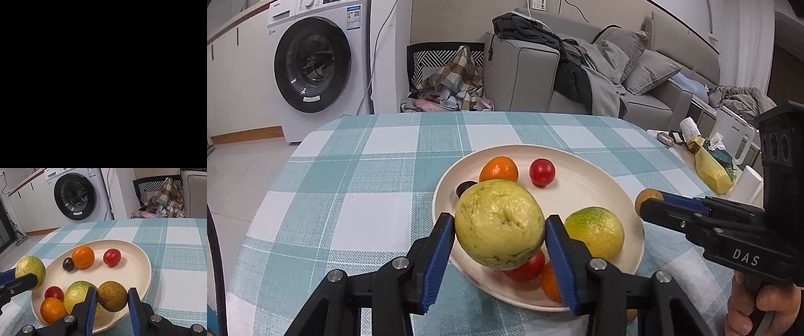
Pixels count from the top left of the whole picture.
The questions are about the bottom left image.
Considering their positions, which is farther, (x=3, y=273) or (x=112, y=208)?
(x=112, y=208)

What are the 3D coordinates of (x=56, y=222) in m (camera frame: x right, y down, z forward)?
(-0.597, -0.387, 1.697)

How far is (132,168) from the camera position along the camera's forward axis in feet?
4.340

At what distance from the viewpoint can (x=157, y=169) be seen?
1.240 meters

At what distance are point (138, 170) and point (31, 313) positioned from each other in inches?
63.72

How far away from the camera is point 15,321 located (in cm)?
19.7

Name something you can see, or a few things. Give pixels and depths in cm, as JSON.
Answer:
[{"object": "dark plum", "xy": [68, 264], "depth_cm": 25.9}, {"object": "green-yellow citrus", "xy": [77, 296], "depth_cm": 14.8}, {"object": "small brown fruit", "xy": [112, 296], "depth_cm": 11.4}]

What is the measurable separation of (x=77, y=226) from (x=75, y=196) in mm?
1109

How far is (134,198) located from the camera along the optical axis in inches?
54.61

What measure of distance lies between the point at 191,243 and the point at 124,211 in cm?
101.1

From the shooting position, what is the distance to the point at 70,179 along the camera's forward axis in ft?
3.690

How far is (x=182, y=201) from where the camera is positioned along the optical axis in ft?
3.939

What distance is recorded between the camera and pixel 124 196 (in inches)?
44.72

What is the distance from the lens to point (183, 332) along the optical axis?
0.064 meters

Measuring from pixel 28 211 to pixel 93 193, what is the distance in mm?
1275

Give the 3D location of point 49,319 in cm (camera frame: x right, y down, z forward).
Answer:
(-6.9, 8.4, 15.2)

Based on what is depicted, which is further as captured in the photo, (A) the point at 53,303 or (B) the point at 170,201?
(B) the point at 170,201

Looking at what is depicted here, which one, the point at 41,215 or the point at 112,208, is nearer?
the point at 112,208
